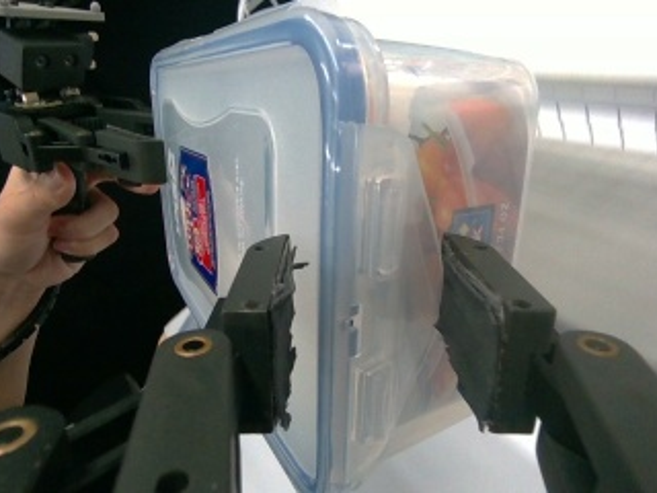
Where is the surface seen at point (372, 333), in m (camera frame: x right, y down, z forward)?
(0.011, 0.021, 0.108)

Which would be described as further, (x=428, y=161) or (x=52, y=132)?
(x=52, y=132)

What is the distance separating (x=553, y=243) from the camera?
328 mm

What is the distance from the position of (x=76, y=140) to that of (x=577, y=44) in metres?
0.44

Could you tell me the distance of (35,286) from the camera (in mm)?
324

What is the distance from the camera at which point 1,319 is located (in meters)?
0.33

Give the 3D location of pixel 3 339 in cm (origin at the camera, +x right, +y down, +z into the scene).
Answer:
(-24.9, 7.1, 33.8)

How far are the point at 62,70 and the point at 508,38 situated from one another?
424 mm

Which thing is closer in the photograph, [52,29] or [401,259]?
[401,259]

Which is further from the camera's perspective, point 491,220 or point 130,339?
point 130,339

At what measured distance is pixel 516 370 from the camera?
7.5 centimetres

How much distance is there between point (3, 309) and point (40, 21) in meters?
0.21

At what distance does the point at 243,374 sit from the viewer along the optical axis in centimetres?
7.5

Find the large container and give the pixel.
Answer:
(251,185)

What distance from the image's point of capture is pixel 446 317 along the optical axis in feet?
0.34

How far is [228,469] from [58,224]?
0.989 ft

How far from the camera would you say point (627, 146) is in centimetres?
34.7

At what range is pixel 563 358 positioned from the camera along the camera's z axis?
68 millimetres
